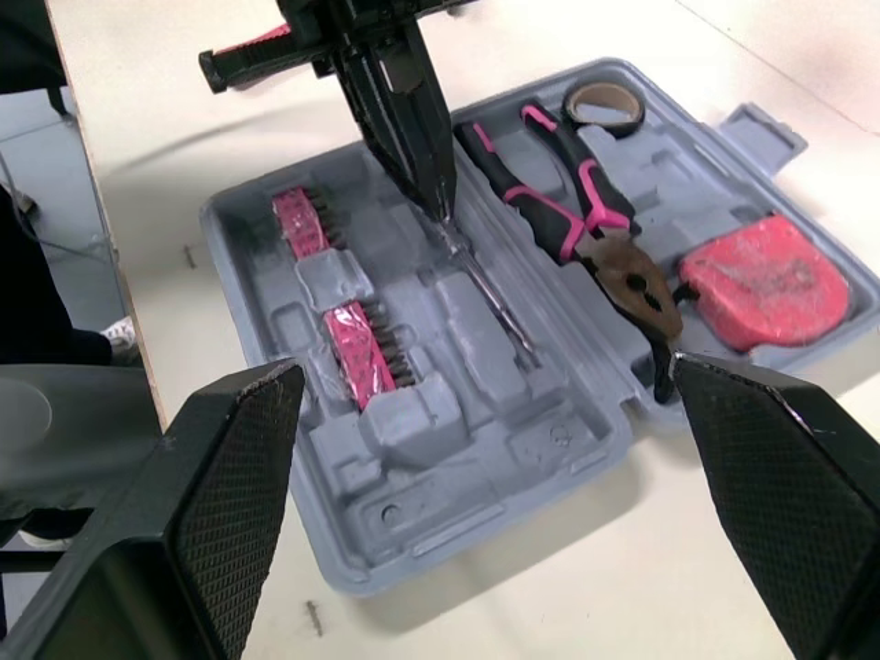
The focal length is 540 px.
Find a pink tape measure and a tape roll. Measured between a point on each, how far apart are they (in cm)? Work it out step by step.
Pink tape measure: pixel (762, 282), depth ~ 21.9 cm
Tape roll: pixel (602, 103), depth ~ 29.6 cm
Difference across the image ~ 11.5 cm
Depth difference = 29.6 - 21.9 = 7.7 cm
Straight-line distance = sqrt(difference across the image**2 + depth difference**2) = sqrt(11.5**2 + 7.7**2) = 13.8 cm
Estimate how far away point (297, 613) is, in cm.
18.7
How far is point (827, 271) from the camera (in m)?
0.220
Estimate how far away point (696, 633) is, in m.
0.176
